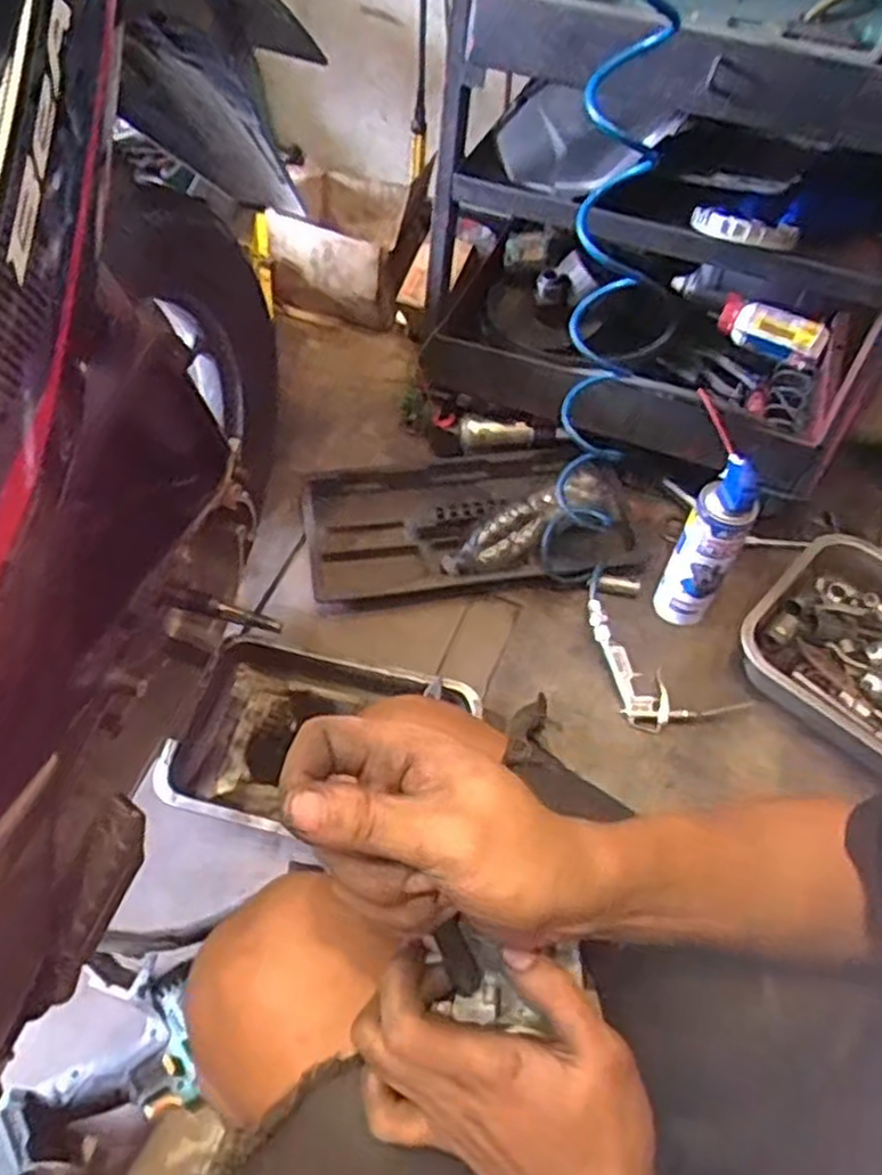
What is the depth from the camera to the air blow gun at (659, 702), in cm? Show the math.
Edge pixels: (587, 601), (747, 709)
Real size parallel to the image plane ≈ 23.3 cm
Apparent size = √((747 - 587)² + (709 - 601)²) = 193 px
Focal length ≈ 820 px
Distance from the camera = focal length · real size / apparent size = 820 · 23.3 / 193 = 99.0 cm
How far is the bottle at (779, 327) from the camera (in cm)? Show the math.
Edge pixels: (718, 315), (824, 350)
Real size parallel to the image plane ≈ 15.9 cm
Apparent size = √((824 - 718)² + (350 - 315)²) = 112 px
Distance from the camera = focal length · real size / apparent size = 820 · 15.9 / 112 = 116.4 cm
